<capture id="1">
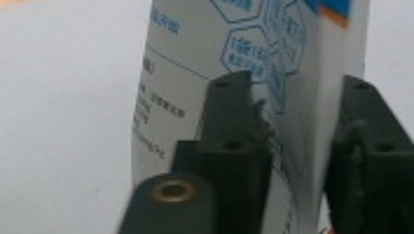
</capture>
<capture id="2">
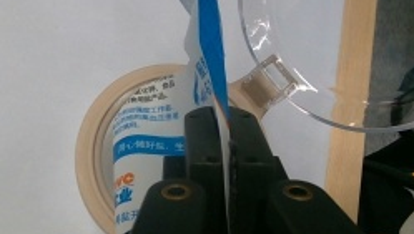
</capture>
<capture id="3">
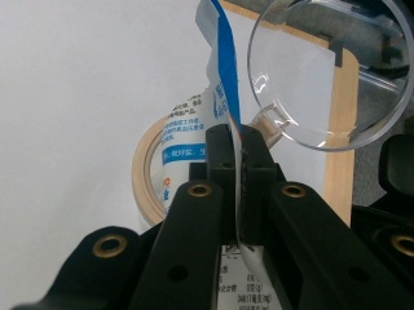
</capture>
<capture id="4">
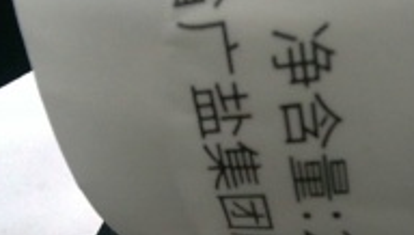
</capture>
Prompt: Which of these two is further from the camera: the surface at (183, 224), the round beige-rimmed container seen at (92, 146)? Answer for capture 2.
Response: The round beige-rimmed container seen at (92, 146) is deeper.

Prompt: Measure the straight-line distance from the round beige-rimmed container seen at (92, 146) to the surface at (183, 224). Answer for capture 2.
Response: About 8.0 centimetres.

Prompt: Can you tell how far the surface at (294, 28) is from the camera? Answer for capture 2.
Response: Its depth is about 29.3 centimetres.

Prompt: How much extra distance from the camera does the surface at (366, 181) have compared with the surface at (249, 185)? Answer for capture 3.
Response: The surface at (366, 181) sits 92.8 centimetres further back.

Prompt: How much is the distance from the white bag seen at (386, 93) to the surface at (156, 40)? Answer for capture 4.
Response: Approximately 2.7 centimetres.

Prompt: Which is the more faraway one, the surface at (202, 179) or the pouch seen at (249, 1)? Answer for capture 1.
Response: I think the pouch seen at (249, 1).

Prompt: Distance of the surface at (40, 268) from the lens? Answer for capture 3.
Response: It's roughly 20.7 centimetres from the lens.

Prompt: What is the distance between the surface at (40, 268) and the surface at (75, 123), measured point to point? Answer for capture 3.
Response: roughly 12.0 centimetres

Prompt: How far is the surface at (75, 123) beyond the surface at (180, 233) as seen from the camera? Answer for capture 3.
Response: Roughly 18.8 centimetres.

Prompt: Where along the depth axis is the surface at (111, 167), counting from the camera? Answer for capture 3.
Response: It's roughly 24.3 centimetres from the lens.

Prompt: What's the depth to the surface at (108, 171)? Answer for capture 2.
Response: I'd estimate 13.3 centimetres.

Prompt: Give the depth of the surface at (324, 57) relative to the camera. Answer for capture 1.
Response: Looks like 8.6 centimetres.

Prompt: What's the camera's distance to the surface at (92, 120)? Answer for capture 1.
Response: The depth is 26.5 centimetres.

